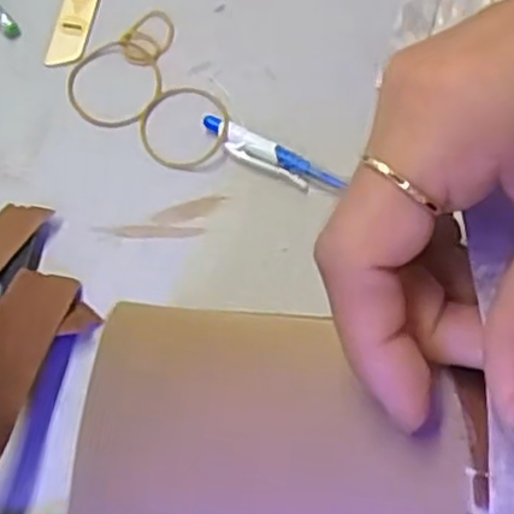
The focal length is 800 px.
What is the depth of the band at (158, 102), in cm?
37.4
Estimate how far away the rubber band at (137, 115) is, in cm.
38.6
